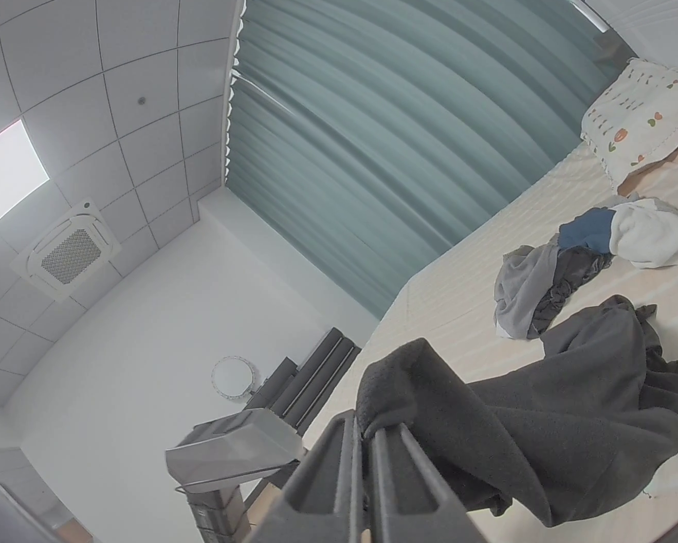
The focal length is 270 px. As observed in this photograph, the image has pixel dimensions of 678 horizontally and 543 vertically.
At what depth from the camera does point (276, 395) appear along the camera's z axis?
264.9 cm

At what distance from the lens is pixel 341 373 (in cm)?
295.4

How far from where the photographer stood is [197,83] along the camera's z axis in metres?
1.936

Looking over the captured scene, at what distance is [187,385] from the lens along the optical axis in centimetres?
269.4

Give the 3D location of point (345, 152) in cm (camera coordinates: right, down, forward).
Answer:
(4.2, -96.9, 206.7)

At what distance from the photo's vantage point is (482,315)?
771mm

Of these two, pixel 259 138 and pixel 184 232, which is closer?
pixel 259 138

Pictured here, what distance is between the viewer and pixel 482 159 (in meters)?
1.468

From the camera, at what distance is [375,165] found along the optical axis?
6.516ft

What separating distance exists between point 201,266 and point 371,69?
2.977m

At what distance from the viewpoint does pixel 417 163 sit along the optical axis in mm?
1772

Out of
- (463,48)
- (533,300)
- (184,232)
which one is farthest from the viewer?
(184,232)

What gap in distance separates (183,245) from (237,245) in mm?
806

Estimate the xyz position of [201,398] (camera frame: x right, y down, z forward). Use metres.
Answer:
(-1.579, 1.434, 2.684)

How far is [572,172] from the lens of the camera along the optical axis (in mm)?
783

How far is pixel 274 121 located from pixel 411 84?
1364 mm

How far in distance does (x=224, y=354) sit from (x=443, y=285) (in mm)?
2682

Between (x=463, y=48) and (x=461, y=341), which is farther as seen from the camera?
(x=463, y=48)

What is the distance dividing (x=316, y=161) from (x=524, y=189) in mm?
1705

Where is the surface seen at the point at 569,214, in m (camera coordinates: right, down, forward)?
(0.725, -0.184, 0.655)

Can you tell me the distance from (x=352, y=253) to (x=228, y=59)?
7.522 ft

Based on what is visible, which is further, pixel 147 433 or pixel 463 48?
pixel 147 433

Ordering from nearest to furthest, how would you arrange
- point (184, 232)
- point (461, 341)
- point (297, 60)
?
point (461, 341)
point (297, 60)
point (184, 232)
